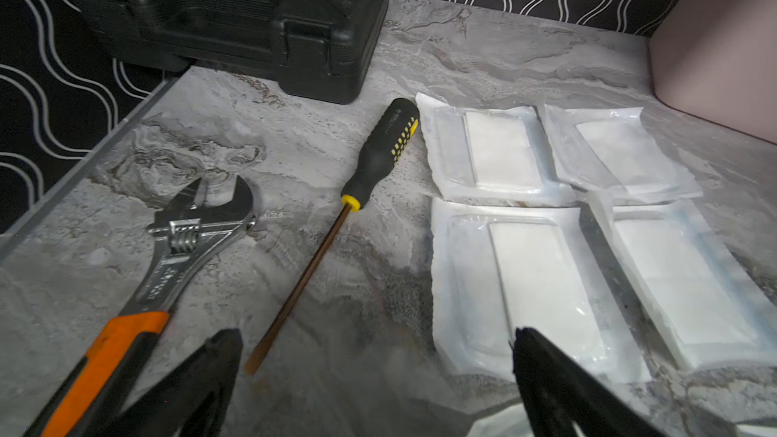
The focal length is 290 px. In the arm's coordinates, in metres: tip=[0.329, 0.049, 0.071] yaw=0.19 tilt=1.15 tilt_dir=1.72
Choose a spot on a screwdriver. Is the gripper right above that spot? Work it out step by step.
Screwdriver: at (375, 164)
Spot straight below the gripper: (368, 377)
Offset right in the picture: about 0.002 m
Offset up in the picture: about 0.114 m
Picture right, in the arm's axes = (cos(yaw), sin(yaw)) = (cos(0.19), sin(0.19)) = (0.982, 0.189)
Picture up, in the arm's axes = (-sin(yaw), cos(yaw)) = (-0.189, 0.982)
Move = offset right * picture right + offset up * picture up = 0.002 * (0.982, 0.189) + 0.114 * (-0.189, 0.982) = (-0.020, 0.112) m
Target = tip + move = (0.329, 0.049) + (-0.020, 0.112) = (0.309, 0.161) m
Length of the move = sqrt((-0.020)^2 + 0.112^2) = 0.114 m
Lined up (within 0.02 m)? 0.114 >= 0.02, so no
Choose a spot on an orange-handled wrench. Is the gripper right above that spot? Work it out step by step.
Orange-handled wrench: at (184, 244)
Spot straight below the gripper: (368, 377)
Offset right in the picture: about -0.110 m
Offset up in the picture: about 0.062 m
Picture right, in the arm's axes = (cos(yaw), sin(yaw)) = (cos(0.19), sin(0.19)) = (0.982, 0.189)
Picture up, in the arm's axes = (-sin(yaw), cos(yaw)) = (-0.189, 0.982)
Move = offset right * picture right + offset up * picture up = -0.110 * (0.982, 0.189) + 0.062 * (-0.189, 0.982) = (-0.120, 0.040) m
Target = tip + move = (0.329, 0.049) + (-0.120, 0.040) = (0.209, 0.089) m
Length of the move = sqrt((-0.120)^2 + 0.040^2) = 0.126 m
Lined up (within 0.02 m)? 0.126 >= 0.02, so no
